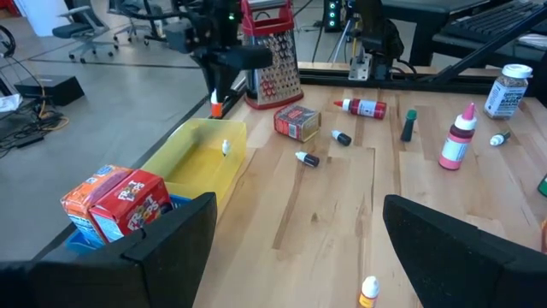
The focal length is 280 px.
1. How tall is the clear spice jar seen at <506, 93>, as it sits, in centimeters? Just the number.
7.8
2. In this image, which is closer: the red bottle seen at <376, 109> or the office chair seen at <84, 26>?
red bottle
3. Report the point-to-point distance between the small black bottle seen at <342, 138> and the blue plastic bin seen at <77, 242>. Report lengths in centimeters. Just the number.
39.8
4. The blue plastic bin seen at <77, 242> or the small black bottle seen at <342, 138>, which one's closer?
blue plastic bin
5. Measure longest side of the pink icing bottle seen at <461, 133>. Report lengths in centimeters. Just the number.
10.0
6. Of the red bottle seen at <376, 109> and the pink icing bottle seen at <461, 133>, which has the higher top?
pink icing bottle
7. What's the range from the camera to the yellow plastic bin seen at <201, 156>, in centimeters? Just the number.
49.4
